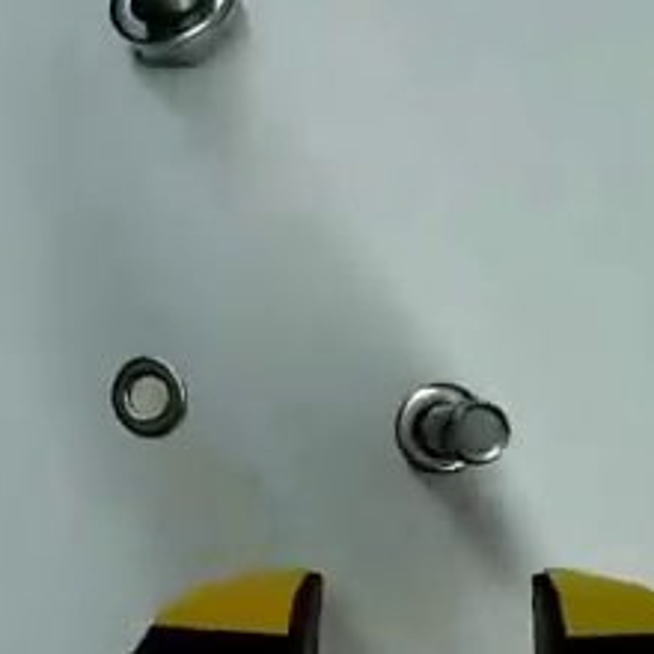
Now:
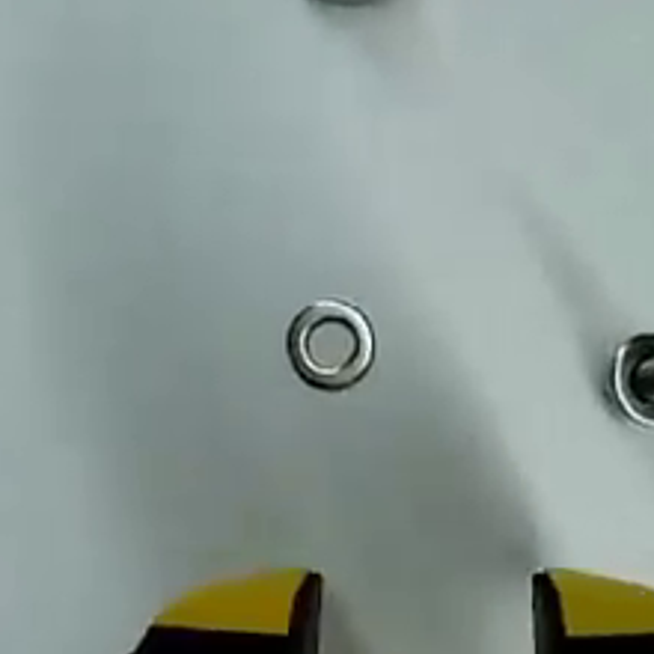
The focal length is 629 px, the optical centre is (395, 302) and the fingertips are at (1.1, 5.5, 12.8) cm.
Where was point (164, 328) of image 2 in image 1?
[20, 382]
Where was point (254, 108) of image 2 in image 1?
[88, 175]
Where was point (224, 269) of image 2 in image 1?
[64, 328]
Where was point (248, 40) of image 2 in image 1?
[85, 105]
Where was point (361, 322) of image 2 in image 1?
[172, 375]
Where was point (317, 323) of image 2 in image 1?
[136, 377]
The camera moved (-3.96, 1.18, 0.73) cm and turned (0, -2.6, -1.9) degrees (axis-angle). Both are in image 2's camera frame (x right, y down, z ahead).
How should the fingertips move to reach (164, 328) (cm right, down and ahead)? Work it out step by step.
Match in image 1: (20, 382)
Lens distortion: too large to triangulate
Estimated depth: about 14.2 cm
Right of the camera: about -5.5 cm
Down from the camera: about 0.6 cm
Offset = (right, down, depth) - fingertips = (-5.5, 0.6, 14.2) - (1.1, 5.5, 12.8) = (-6.6, -4.9, 1.4) cm
Would closing now pinch that exact spot? no
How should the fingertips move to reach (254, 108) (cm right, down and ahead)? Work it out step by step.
Match in image 1: (88, 175)
Lens distortion: too large to triangulate
Estimated depth: about 15.3 cm
Right of the camera: about -3.6 cm
Down from the camera: about -5.0 cm
Offset = (right, down, depth) - fingertips = (-3.6, -5.0, 15.3) - (1.1, 5.5, 12.8) = (-4.7, -10.5, 2.5) cm
Would closing now pinch that exact spot? no
